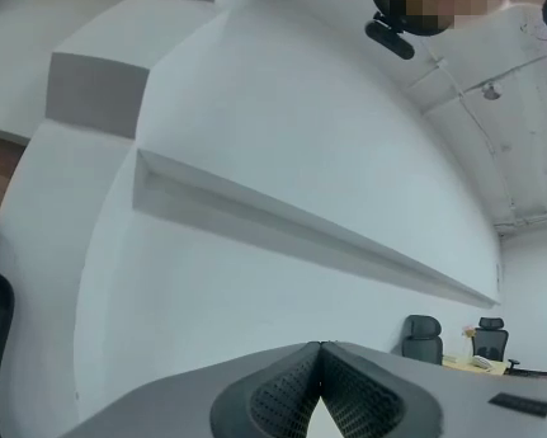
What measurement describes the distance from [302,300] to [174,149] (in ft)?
2.578

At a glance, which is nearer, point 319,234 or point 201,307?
point 201,307

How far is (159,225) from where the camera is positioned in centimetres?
71.7

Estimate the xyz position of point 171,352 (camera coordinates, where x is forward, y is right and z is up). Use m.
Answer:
(0.606, -0.409, -0.478)

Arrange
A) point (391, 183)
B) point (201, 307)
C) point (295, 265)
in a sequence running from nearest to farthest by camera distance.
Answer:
point (201, 307), point (295, 265), point (391, 183)

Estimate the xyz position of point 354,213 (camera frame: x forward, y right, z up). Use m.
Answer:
(0.847, 0.377, 0.031)

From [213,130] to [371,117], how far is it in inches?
39.96

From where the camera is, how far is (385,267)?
1037 mm

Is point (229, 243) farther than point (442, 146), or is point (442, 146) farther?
point (442, 146)

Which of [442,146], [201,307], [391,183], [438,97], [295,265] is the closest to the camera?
[201,307]

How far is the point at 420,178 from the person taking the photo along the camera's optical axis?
3.975 feet

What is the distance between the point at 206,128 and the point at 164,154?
17.4 centimetres

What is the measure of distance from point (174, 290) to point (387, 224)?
1.053 meters

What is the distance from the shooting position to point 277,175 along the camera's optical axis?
29.28 inches

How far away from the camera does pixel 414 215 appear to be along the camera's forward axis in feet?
3.466

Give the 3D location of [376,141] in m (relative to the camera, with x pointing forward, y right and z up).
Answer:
(1.072, 0.622, 0.513)

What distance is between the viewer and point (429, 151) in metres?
1.438

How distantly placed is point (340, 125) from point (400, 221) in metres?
0.659

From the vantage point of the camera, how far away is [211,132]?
2.277ft

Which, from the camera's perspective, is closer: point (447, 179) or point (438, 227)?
point (438, 227)

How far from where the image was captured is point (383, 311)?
3.134ft

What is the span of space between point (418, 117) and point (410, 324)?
1.992 m

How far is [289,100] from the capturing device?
872 millimetres
